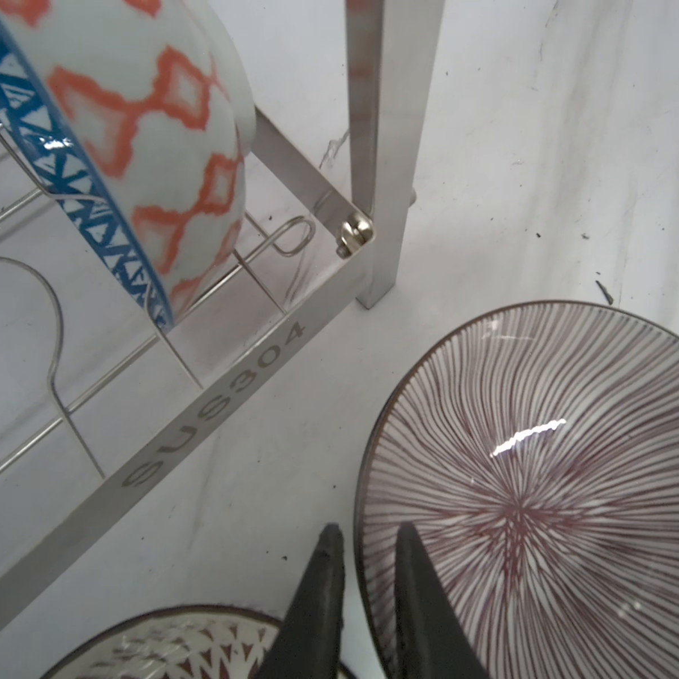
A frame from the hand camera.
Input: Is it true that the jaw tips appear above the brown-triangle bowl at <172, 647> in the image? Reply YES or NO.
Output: YES
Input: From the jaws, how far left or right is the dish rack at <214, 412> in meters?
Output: Left: 0.047 metres
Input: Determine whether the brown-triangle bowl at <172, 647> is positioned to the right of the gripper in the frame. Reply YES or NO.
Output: NO
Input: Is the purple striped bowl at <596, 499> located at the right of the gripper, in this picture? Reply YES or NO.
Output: YES
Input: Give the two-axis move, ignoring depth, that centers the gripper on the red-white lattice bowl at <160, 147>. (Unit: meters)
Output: Left: 0.044 metres, then up: 0.084 metres
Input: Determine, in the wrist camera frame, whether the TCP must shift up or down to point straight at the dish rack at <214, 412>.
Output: Up
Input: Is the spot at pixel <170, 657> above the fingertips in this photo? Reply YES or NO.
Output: NO
